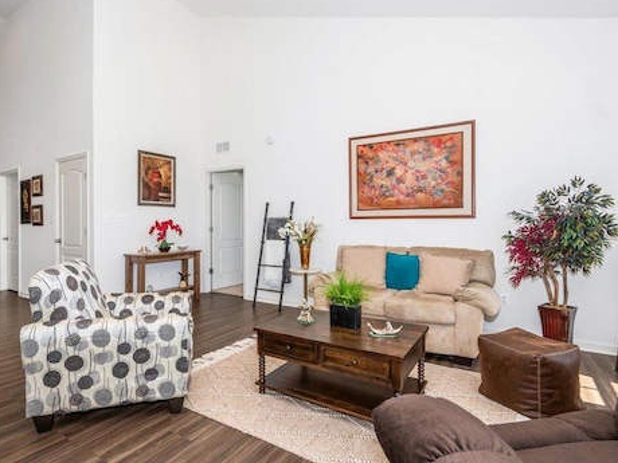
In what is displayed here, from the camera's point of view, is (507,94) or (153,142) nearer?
(507,94)

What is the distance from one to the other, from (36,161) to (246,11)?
3.97 metres

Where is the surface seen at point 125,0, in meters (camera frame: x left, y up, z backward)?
(2.54, 3.19, -4.98)

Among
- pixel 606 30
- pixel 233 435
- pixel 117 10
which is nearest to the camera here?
pixel 233 435

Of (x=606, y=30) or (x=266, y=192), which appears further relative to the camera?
(x=266, y=192)

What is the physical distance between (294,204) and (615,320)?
12.1ft

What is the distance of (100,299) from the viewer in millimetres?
2677

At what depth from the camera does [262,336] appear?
106 inches

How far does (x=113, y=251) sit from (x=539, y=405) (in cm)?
490

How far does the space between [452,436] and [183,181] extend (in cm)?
569

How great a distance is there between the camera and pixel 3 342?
3.67 m

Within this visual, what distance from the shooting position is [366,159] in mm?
4748

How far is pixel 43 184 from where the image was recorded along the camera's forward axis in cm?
554

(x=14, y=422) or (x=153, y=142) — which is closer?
(x=14, y=422)

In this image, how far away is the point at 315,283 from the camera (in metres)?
4.16

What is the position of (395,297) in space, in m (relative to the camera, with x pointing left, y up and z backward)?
(-0.83, -0.63, -3.64)

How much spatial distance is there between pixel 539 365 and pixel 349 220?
9.35 feet

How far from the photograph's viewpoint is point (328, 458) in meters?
1.99

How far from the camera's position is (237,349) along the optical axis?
3529 mm

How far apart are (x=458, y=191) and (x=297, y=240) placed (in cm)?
200

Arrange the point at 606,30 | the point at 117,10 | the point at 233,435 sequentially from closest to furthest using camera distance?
the point at 233,435 → the point at 606,30 → the point at 117,10

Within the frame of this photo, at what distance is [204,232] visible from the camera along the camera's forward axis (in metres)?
6.30

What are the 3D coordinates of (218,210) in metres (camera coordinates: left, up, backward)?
(1.57, 0.38, -6.36)
